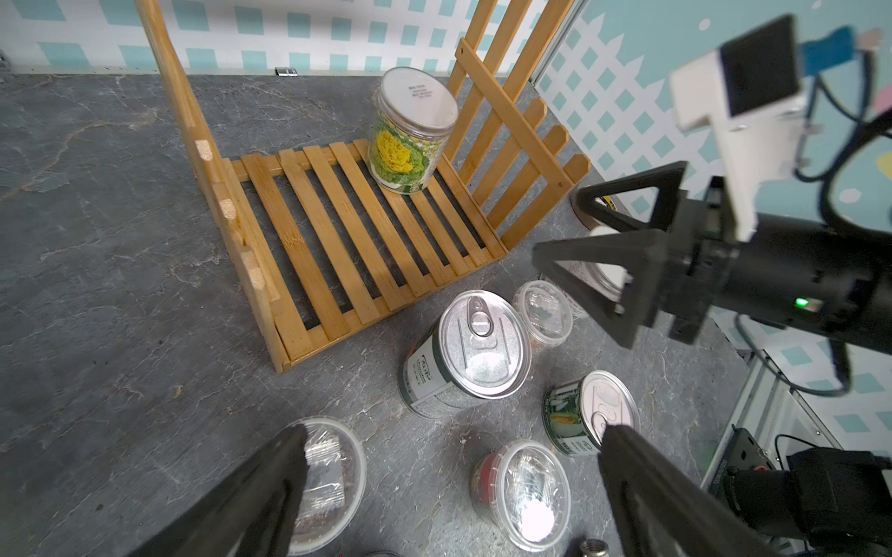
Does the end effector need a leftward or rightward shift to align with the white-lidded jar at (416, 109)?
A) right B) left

B)

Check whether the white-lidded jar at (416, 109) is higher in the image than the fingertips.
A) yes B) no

A)

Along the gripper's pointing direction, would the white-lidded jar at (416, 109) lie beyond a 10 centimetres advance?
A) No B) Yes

B)

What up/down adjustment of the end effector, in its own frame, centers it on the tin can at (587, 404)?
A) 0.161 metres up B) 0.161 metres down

B)

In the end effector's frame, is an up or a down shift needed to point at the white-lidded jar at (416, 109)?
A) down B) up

B)

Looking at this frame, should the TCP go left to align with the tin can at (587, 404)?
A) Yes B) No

B)

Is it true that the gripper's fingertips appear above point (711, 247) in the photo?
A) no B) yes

A)

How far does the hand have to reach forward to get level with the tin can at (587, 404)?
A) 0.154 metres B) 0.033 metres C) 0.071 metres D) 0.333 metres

A)

